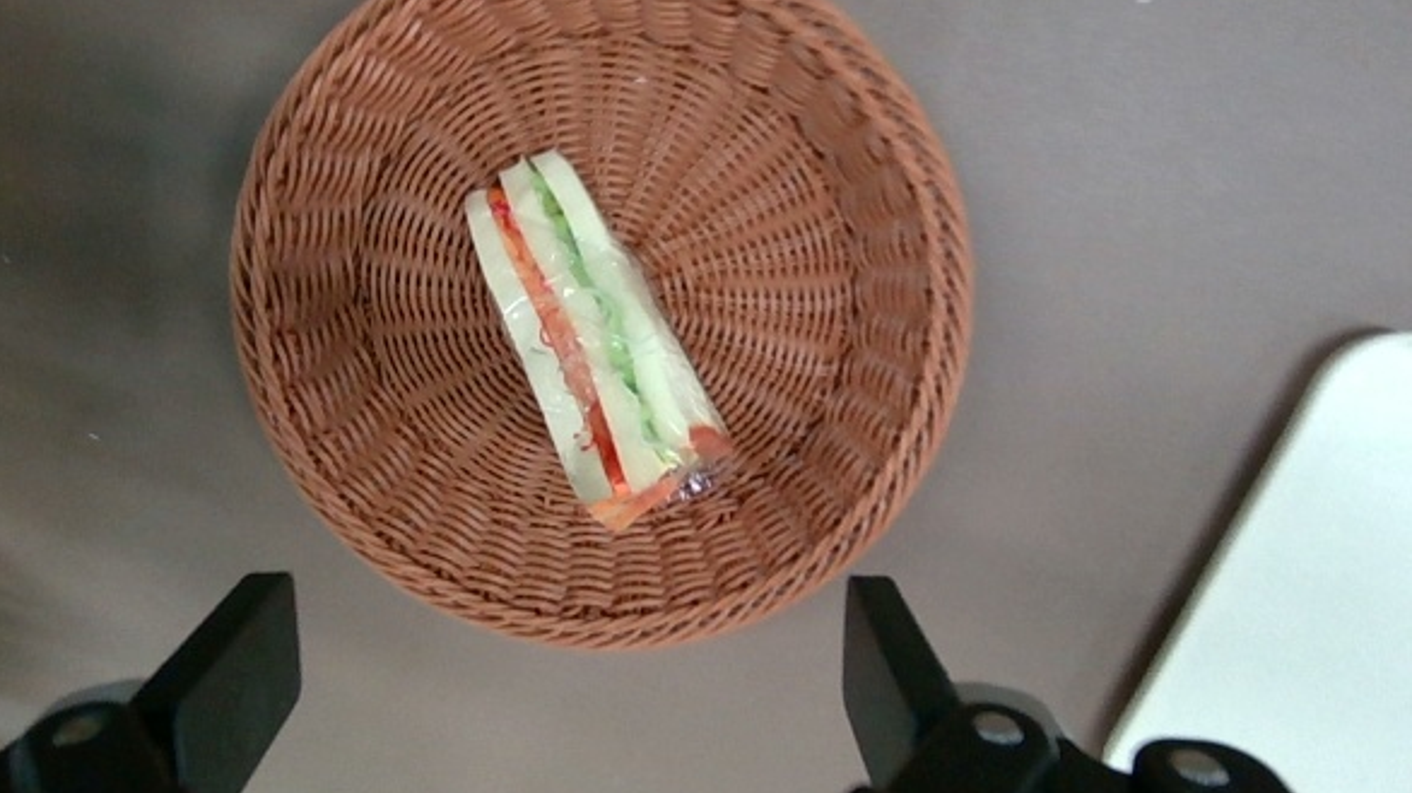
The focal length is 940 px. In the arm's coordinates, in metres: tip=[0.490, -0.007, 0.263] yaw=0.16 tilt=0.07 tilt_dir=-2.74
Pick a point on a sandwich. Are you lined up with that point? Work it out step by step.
Sandwich: at (591, 343)
Spot straight below the gripper: (642, 354)
Error right in the image: about -0.019 m
Error up in the image: about 0.003 m
Image right, in the arm's axes = (cos(yaw), sin(yaw)) = (cos(0.16), sin(0.16)) = (0.987, 0.159)
Image up, in the arm's axes = (-sin(yaw), cos(yaw)) = (-0.159, 0.987)
Move = error right * image right + error up * image up = -0.019 * (0.987, 0.159) + 0.003 * (-0.159, 0.987) = (-0.019, 0.000) m
Goal = tip + move = (0.490, -0.007) + (-0.019, 0.000) = (0.471, -0.007) m
Length of the move = sqrt((-0.019)^2 + 0.000^2) = 0.019 m
Lined up (within 0.02 m)? 0.019 < 0.02, so yes
